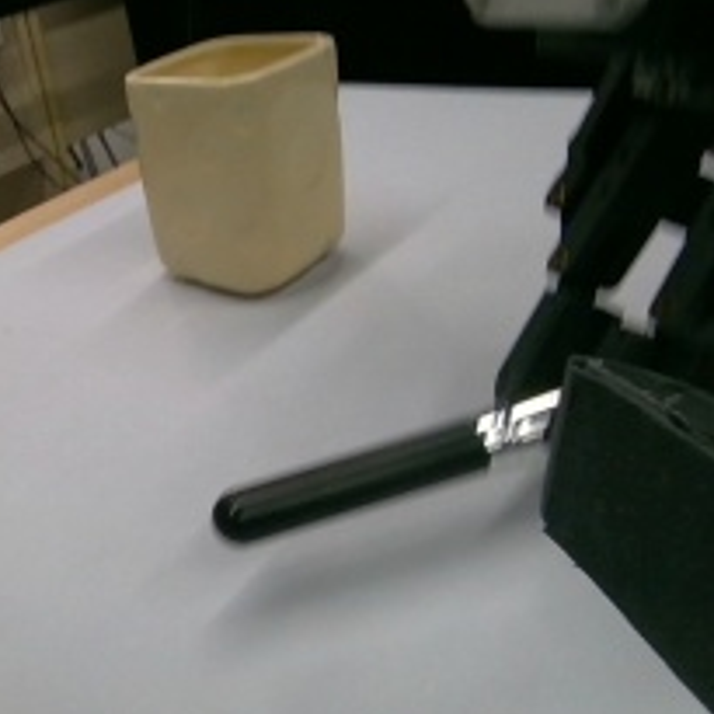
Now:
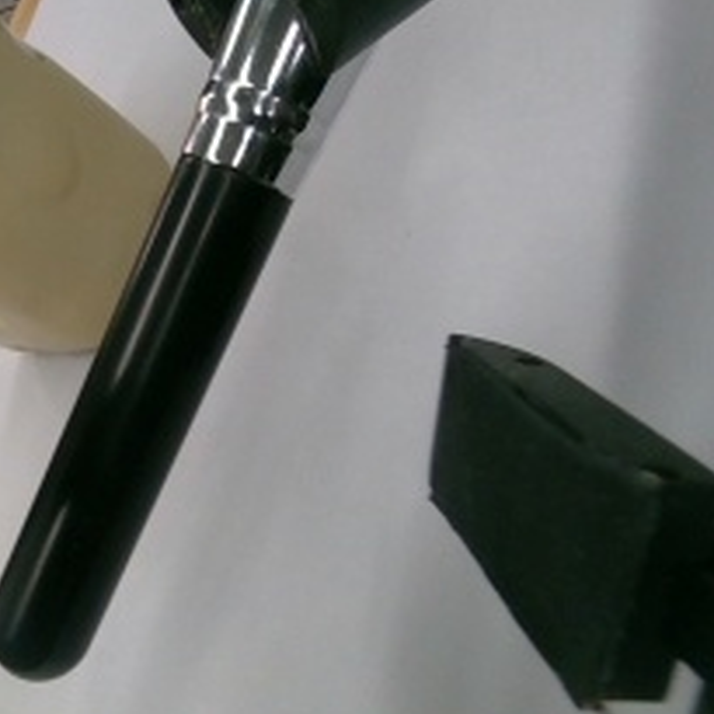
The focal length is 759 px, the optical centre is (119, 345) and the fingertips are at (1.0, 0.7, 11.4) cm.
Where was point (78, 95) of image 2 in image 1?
[337, 147]
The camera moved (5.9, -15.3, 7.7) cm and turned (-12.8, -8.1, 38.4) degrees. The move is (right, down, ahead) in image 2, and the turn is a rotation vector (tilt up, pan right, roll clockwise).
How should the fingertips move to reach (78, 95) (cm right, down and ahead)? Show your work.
Match in image 1: (337, 147)
Lens distortion: small
With the camera's turn undone = (337, 147) rotated by (12.8, 8.1, -38.4) degrees = (221, -198)
Disparity in y = -198 - 95 = -293 px
Pixels from centre = -198 - 345 = -543 px
Depth = (focal length * move down - pixels from centre * move ahead) / disparity = (759 * (-15.3) - (-543) * 7.7) / (-293) = (-11612.7 - (-4181.1)) / (-293) = -7431.6 / (-293) = 25.4 cm
Right of the camera = (x - centre x) * depth / focal length = (78 - 119) * 25.4 / 759 = -1.4 cm
Down from the camera = (y - centre y) * depth / focal length = (95 - 345) * 25.4 / 759 = -8.4 cm
From the fingertips = (right, down, depth) - fingertips = (-1.4, -8.4, 25.4) - (1.0, 0.7, 11.4) = (-2.4, -9.1, 14.0) cm
Between the fingers? no
